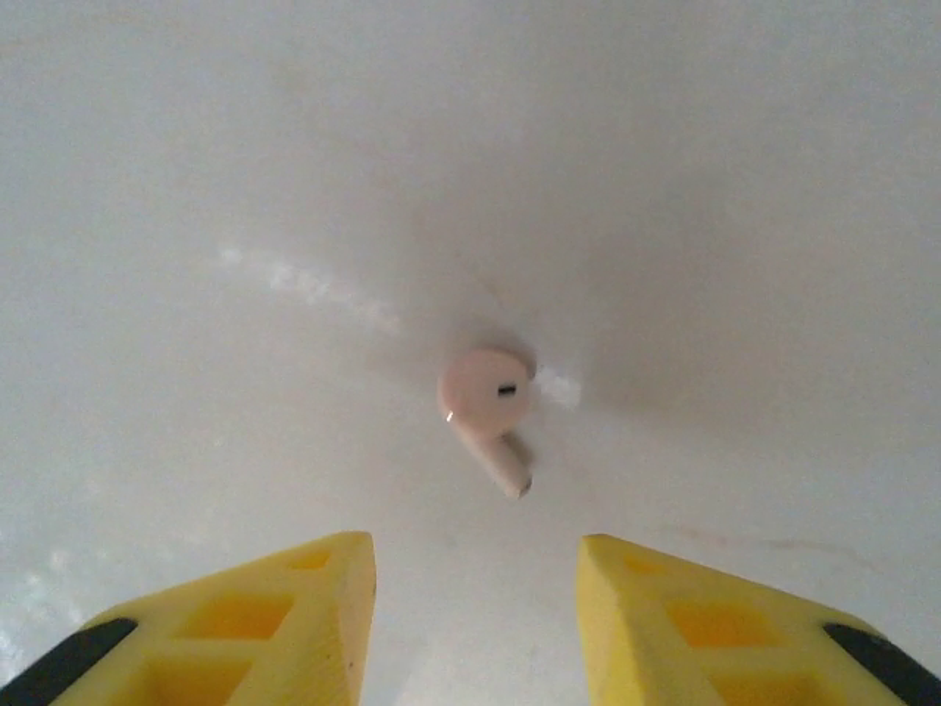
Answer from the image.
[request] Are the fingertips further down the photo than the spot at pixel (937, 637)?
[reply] no
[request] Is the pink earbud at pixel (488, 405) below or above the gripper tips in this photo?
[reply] above
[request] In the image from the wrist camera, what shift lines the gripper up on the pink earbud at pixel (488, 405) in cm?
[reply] 0.2 centimetres right / 1.4 centimetres up
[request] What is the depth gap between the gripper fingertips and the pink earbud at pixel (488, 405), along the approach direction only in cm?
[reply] 2.5 centimetres
